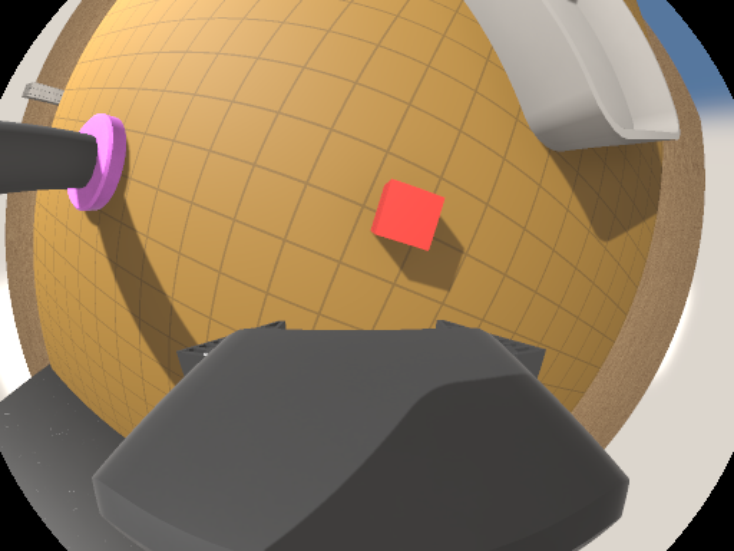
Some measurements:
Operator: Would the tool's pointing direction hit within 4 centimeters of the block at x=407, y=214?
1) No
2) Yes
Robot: 1)
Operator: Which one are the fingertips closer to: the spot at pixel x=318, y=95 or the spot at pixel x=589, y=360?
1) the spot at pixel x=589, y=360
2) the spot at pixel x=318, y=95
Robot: 2)
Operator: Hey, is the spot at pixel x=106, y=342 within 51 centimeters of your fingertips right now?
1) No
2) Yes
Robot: 2)
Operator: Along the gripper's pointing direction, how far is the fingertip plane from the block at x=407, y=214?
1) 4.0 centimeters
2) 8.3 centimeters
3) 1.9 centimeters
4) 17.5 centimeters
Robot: 3)
